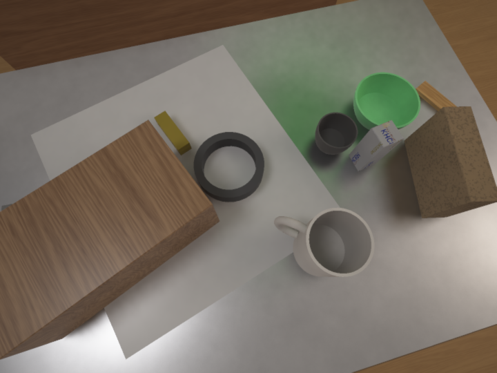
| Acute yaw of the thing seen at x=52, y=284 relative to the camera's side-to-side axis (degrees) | 38 |
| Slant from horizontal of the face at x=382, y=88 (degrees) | 65 |
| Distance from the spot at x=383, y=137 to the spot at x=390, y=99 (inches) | 5.9 |
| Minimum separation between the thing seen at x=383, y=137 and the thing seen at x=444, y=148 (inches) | 2.0 |
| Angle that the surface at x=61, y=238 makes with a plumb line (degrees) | 90 |
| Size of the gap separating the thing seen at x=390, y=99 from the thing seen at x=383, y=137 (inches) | 0.8 |
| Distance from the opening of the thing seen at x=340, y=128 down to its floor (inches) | 1.3 |
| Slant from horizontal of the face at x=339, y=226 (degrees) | 90 |
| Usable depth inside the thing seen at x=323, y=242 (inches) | 3.3 |
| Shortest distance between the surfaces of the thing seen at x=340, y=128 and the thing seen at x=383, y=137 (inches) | 0.2 |
